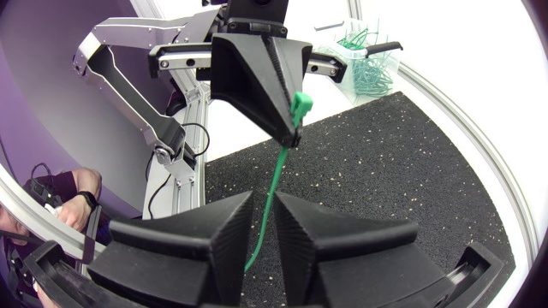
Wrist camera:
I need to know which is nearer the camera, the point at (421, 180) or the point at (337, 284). The point at (337, 284).
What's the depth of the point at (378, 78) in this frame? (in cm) 41.9 centimetres.
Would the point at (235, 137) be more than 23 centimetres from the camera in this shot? Yes.
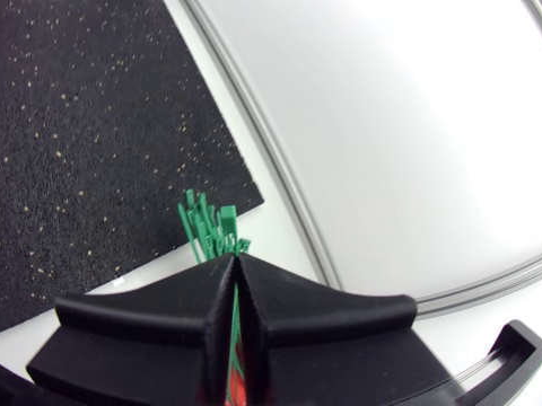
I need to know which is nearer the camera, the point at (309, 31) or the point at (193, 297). The point at (193, 297).
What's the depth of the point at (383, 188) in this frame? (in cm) 50.2 centimetres.
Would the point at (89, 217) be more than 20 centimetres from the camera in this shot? Yes.
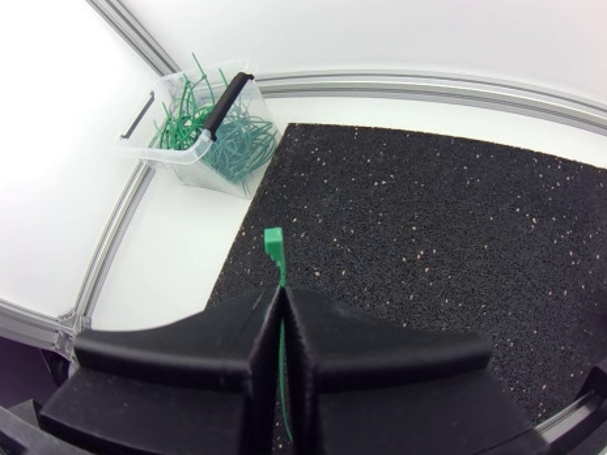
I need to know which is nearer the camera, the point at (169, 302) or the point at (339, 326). The point at (339, 326).
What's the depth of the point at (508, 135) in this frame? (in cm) 37.0 centimetres.
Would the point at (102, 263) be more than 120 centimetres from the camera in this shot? No.
